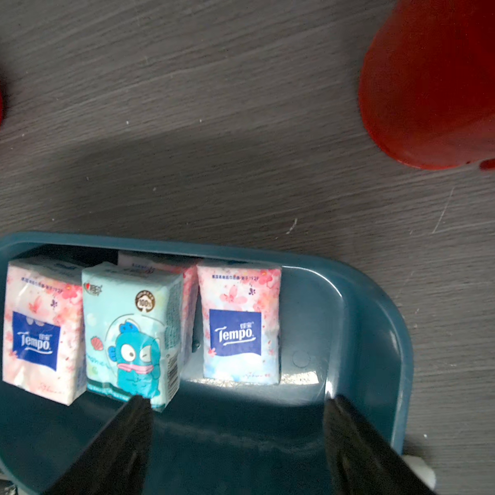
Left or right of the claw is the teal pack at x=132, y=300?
Left

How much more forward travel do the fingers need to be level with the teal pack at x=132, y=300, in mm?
54 millimeters

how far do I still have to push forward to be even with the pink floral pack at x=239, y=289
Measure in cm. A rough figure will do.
7 centimeters

